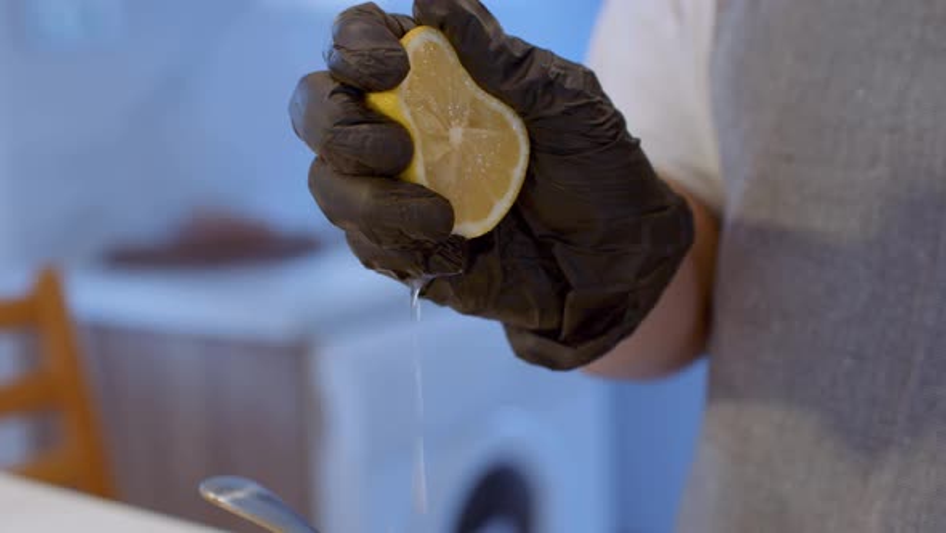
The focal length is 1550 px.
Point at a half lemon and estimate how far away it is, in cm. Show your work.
Position in the image: (457, 134)
Opposite edges: (406, 34), (499, 220)
Span in the image = √((499 - 406)² + (220 - 34)²) = 208 px
Physical span ≈ 7.2 cm
Distance from the camera = focal length · physical span / span in the image = 1550 · 7.2 / 208 = 53.7 cm
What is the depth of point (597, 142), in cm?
55.6
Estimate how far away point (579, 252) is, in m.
0.592
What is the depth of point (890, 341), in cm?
58.3
